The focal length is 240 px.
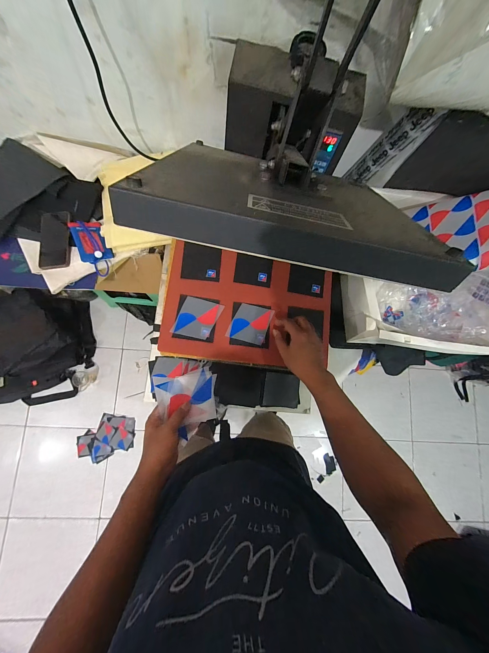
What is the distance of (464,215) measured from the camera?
0.555m

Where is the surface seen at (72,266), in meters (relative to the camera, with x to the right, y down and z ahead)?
(-0.473, -0.163, 0.647)

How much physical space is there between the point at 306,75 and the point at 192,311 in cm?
41.2

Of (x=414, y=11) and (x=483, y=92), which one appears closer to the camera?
(x=414, y=11)

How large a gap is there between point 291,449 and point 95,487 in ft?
3.604

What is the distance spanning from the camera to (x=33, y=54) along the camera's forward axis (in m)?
0.496

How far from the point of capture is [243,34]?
444 mm

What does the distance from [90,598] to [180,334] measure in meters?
0.391

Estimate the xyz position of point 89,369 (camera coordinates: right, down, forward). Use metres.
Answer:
(-0.778, 0.213, 1.184)

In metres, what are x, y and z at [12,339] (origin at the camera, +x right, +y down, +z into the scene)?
(-1.035, 0.057, 1.054)

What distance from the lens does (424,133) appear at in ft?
1.722

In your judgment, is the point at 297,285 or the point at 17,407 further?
the point at 17,407

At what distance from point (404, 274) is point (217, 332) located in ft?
1.202

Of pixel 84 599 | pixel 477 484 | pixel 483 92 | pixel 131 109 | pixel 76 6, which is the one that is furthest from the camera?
pixel 477 484

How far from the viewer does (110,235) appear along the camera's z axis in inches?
24.72

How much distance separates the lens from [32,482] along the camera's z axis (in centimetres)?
109.6

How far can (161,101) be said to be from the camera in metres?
0.574

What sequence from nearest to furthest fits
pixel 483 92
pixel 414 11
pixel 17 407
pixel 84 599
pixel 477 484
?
1. pixel 84 599
2. pixel 414 11
3. pixel 483 92
4. pixel 17 407
5. pixel 477 484

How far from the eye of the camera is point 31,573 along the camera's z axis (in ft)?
3.353

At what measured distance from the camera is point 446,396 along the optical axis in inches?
53.39

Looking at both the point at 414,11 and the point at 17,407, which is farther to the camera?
the point at 17,407

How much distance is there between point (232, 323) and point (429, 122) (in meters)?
0.574

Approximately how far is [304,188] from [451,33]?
29.2cm
